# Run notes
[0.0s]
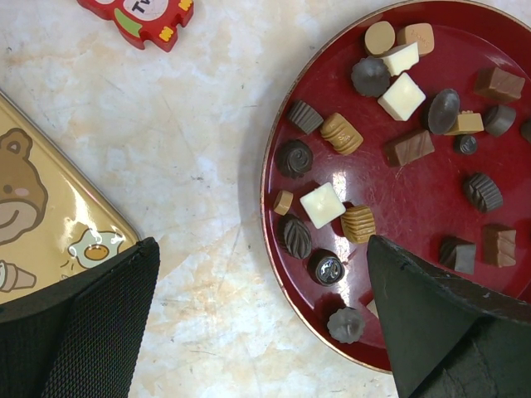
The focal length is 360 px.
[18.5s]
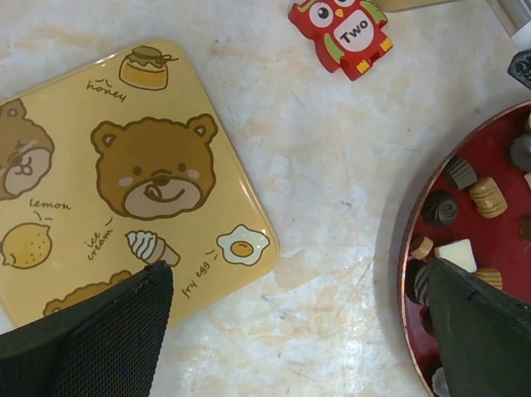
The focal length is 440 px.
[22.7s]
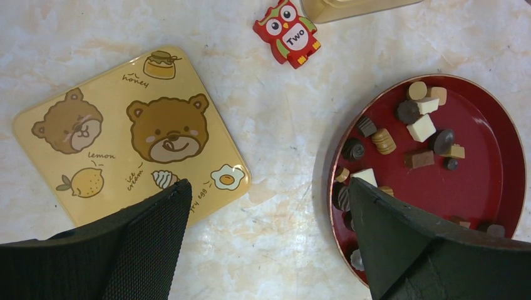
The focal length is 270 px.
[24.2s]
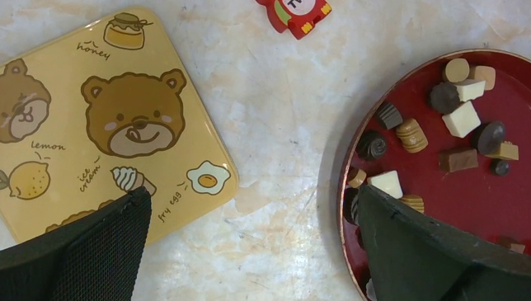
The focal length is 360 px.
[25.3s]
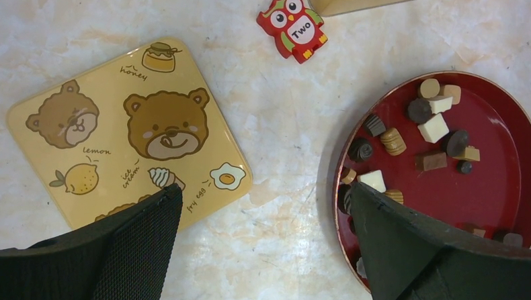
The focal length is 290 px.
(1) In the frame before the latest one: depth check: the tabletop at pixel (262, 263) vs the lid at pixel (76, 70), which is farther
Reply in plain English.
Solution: Ranking the tabletop at pixel (262, 263) and the lid at pixel (76, 70) by depth, the farther comes out as the tabletop.
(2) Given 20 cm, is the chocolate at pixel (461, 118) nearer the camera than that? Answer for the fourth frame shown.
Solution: no
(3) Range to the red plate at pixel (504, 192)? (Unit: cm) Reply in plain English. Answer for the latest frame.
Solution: Measured from the camera, the red plate at pixel (504, 192) is 39.6 cm away.
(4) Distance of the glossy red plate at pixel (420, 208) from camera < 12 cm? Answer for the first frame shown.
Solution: no
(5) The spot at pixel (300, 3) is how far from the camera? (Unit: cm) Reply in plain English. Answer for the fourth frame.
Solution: Along the camera's viewing axis, the spot at pixel (300, 3) is 30.9 cm out.
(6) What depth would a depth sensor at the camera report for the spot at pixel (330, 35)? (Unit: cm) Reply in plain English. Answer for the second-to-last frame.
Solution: From where the picture was taken, the spot at pixel (330, 35) is about 33.7 cm away.
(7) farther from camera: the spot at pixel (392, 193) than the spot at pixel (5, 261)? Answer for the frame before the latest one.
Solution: yes
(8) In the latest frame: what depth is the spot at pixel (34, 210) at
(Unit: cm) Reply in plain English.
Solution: Seen from the camera, the spot at pixel (34, 210) lies at a depth of 28.4 cm.
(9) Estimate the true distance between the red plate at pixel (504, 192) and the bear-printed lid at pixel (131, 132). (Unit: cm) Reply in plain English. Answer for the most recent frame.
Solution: Straight-line distance, the red plate at pixel (504, 192) to the bear-printed lid at pixel (131, 132): 48.3 cm.
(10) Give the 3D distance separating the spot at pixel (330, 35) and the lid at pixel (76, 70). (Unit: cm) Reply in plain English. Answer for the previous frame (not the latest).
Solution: The distance separating the spot at pixel (330, 35) and the lid at pixel (76, 70) is roughly 22.5 cm.
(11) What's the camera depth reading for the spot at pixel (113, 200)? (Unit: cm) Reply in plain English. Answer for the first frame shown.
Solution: From where the picture was taken, the spot at pixel (113, 200) is about 26.3 cm away.
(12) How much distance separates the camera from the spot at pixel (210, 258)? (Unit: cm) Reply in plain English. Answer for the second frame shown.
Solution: Measured from the camera, the spot at pixel (210, 258) is 31.3 cm away.
